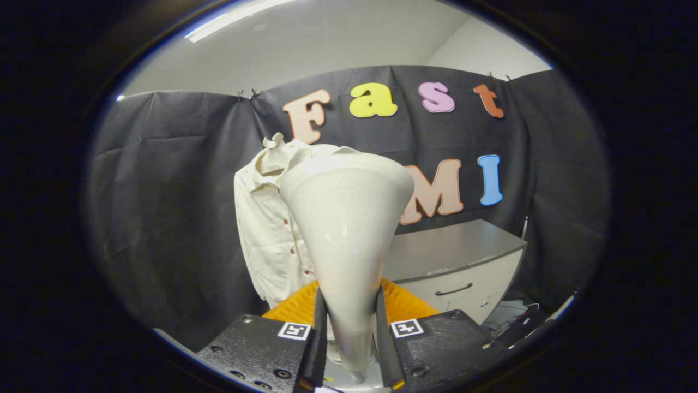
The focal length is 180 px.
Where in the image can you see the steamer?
[346,229]

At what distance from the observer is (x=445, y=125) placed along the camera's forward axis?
71.6cm

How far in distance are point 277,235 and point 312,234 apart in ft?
1.453

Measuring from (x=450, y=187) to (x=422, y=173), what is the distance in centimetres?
16.5

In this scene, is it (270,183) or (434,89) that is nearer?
(270,183)

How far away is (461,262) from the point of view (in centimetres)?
38.7

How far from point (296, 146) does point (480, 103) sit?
1011mm

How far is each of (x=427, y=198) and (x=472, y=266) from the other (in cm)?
48.0

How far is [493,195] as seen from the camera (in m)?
0.734

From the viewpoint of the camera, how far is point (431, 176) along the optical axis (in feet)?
2.540

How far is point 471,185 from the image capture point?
0.749m

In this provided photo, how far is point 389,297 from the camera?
0.324ft

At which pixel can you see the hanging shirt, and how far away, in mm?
(267, 229), 498 mm

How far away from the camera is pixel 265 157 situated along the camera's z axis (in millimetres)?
501

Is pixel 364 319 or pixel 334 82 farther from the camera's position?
pixel 334 82

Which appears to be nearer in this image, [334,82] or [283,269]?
[283,269]

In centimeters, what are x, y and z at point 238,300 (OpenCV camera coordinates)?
(-53.2, 52.7, 53.8)

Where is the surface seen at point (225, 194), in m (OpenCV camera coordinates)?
(-0.574, -0.033, 0.629)

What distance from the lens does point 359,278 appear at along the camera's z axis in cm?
10.1
